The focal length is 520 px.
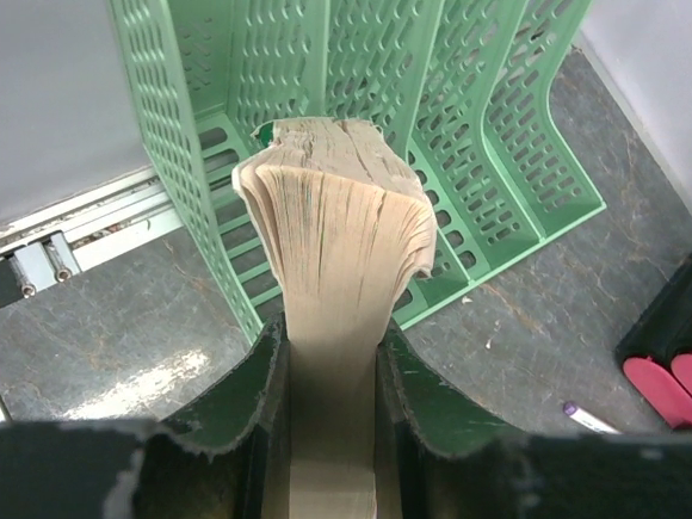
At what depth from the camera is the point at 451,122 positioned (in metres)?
0.470

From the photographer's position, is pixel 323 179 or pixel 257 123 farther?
pixel 257 123

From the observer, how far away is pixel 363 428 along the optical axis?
0.403 feet

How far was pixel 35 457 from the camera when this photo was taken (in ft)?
0.107

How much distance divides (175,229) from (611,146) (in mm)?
496

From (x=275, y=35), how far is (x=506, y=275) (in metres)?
0.327

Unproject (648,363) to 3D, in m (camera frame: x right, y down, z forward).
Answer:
(0.283, 0.097, 0.479)

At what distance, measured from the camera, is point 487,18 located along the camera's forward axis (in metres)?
0.374

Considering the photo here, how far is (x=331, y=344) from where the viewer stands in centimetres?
11.9

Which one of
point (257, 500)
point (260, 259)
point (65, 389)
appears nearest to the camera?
point (257, 500)

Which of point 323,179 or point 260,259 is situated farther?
point 260,259

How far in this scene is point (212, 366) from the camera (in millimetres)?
425

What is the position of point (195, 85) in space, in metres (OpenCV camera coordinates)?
(-0.123, -0.142, 0.419)

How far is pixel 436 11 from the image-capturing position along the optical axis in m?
0.303

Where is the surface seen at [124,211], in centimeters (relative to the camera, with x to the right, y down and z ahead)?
(-20.0, -4.3, 46.3)

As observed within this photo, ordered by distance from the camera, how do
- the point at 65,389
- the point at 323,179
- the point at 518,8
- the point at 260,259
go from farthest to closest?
the point at 260,259
the point at 65,389
the point at 518,8
the point at 323,179

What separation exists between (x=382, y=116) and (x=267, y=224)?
1.040ft

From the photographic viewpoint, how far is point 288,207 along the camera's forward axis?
11.0cm

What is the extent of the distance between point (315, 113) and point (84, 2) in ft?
0.472

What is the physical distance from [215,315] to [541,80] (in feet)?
1.151

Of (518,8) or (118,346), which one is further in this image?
(118,346)

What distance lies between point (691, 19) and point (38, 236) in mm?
677

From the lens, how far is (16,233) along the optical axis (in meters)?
0.436
